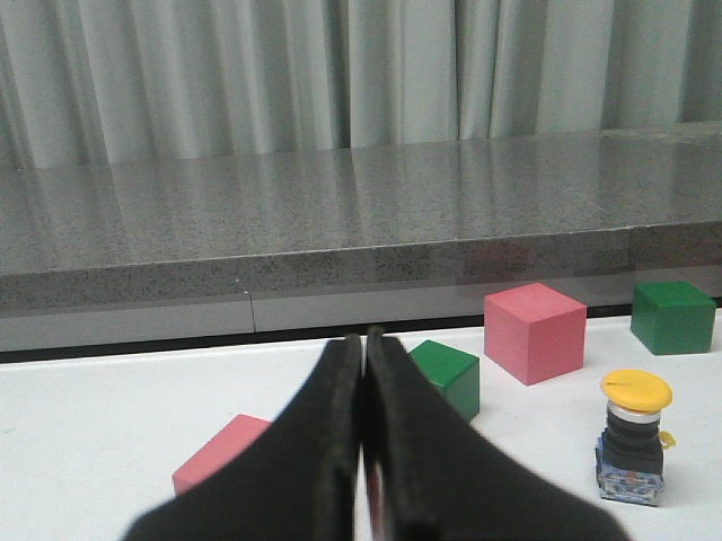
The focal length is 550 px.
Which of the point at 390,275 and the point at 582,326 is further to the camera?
the point at 390,275

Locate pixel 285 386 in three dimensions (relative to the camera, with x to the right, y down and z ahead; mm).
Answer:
(-67, 125, 492)

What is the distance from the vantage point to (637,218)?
555 millimetres

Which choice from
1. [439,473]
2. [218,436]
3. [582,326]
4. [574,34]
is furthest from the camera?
[574,34]

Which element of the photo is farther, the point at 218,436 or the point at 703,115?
the point at 703,115

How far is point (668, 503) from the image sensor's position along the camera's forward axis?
342mm

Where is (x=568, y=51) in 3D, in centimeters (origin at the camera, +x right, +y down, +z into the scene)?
(40.6, -38.3, 109.8)

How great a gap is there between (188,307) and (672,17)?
1.05 meters

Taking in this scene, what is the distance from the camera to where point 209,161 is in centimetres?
109.6

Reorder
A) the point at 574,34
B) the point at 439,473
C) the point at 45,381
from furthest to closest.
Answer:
the point at 574,34 > the point at 45,381 > the point at 439,473

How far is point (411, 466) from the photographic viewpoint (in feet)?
0.23

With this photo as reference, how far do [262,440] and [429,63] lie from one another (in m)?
1.07

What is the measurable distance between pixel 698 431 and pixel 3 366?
2.034ft

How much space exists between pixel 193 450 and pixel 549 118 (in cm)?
98.6

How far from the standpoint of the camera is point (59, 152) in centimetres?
114.7

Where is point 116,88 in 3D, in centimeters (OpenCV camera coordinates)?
(-47.7, -30.6, 108.5)

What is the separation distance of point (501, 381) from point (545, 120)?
82.2 centimetres

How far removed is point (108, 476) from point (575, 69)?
1.06 m

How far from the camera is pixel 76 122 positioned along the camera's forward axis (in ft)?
3.71

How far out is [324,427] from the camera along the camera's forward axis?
0.263ft

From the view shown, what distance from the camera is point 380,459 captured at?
0.09 metres

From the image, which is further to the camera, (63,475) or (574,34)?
(574,34)

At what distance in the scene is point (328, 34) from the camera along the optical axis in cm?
105.3
